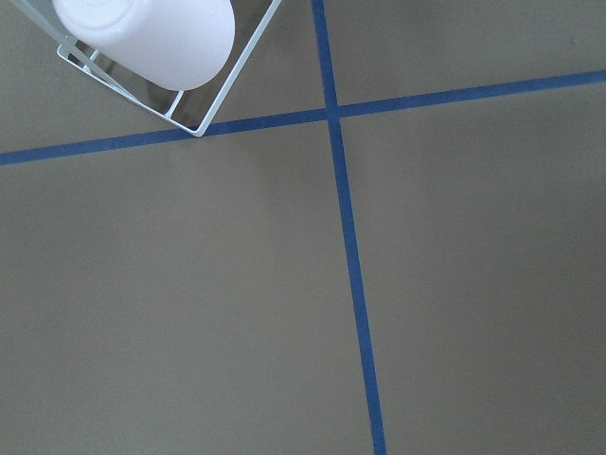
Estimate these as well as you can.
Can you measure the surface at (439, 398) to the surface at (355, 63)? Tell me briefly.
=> 28.5 cm or so.
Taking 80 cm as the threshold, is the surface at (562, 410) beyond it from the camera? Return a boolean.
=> false
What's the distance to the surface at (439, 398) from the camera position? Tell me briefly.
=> Roughly 36.0 cm.
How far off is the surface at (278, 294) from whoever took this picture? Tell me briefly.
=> 36.3 cm from the camera.
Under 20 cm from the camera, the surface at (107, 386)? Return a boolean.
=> false
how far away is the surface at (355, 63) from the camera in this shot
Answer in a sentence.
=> The depth is 36.7 cm.
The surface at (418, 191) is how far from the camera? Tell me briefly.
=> About 36.3 cm from the camera.
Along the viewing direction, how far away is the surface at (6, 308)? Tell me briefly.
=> Depth: 36.4 cm.
